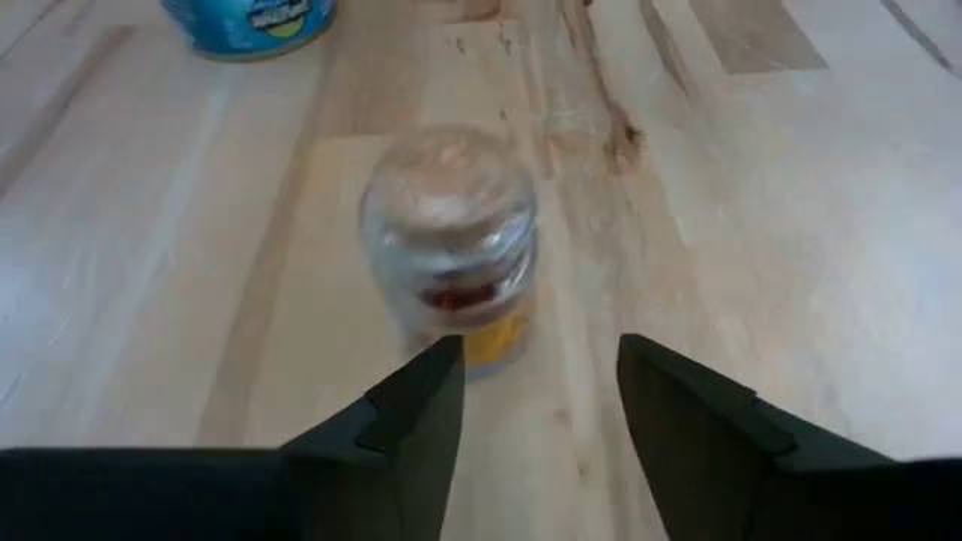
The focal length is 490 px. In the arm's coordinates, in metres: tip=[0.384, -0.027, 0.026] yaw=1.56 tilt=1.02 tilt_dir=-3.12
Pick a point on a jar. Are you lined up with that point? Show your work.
Jar: at (453, 242)
Where the gripper would land if lowered straight down: (528, 406)
Offset right in the image: about -0.014 m
Offset up in the image: about 0.009 m
Image right, in the arm's axes = (cos(yaw), sin(yaw)) = (cos(1.56), sin(1.56)) = (0.011, 1.000)
Image up, in the arm's axes = (-sin(yaw), cos(yaw)) = (-1.000, 0.011)
Move = offset right * image right + offset up * image up = -0.014 * (0.011, 1.000) + 0.009 * (-1.000, 0.011) = (-0.009, -0.014) m
Goal = tip + move = (0.384, -0.027) + (-0.009, -0.014) = (0.375, -0.041) m
Length of the move = sqrt((-0.009)^2 + (-0.014)^2) = 0.017 m
Lined up (within 0.02 m)? 0.017 < 0.02, so yes
